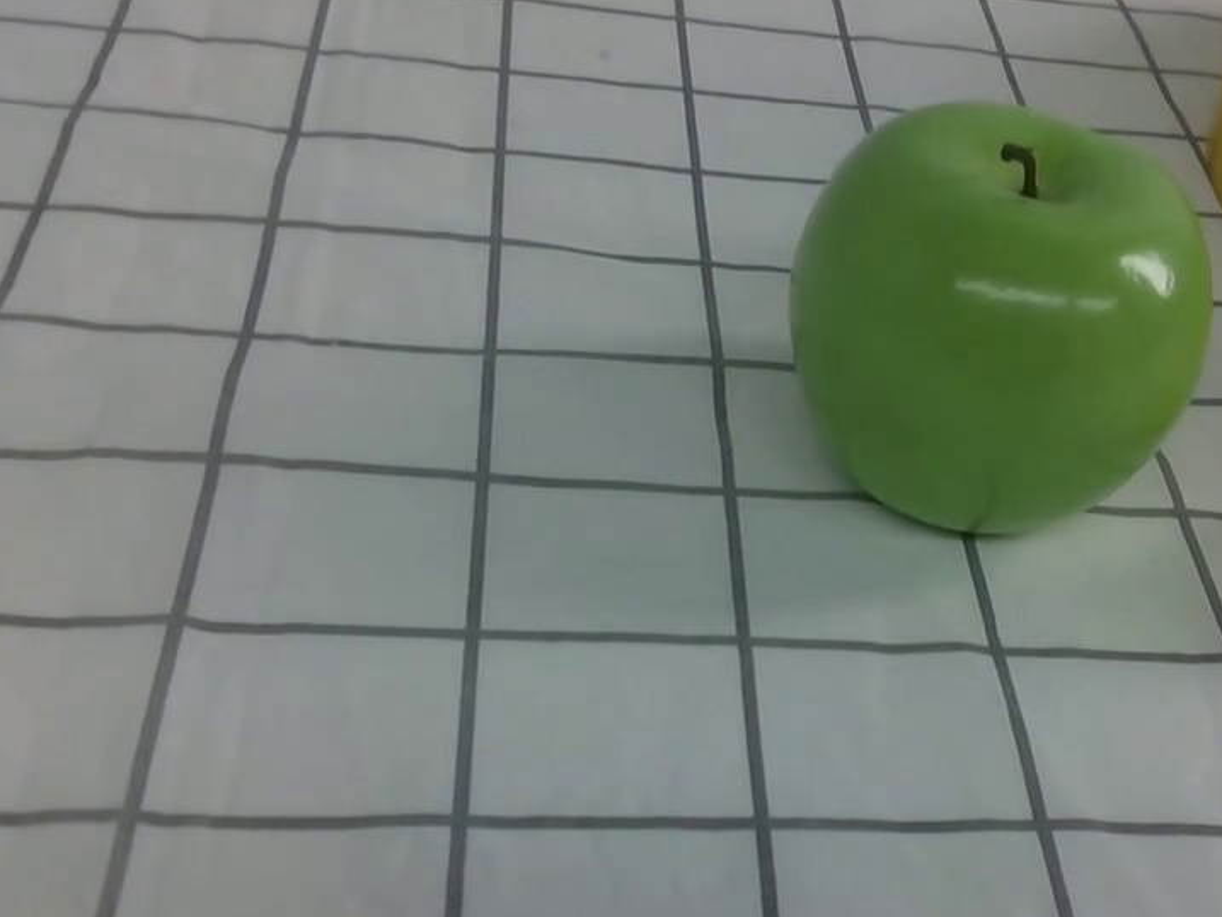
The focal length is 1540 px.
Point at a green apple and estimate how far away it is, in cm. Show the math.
Location: (1001, 268)
Opposite edges: (928, 523), (1061, 121)
Span in pixels = √((1061 − 928)² + (523 − 121)²) = 423 px
Actual span ≈ 7.7 cm
Distance from the camera = focal length × actual span ÷ span in pixels = 1540 × 7.7 ÷ 423 = 28.0 cm
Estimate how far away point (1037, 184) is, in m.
0.28
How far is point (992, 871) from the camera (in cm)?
24.9
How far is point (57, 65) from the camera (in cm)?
36.4
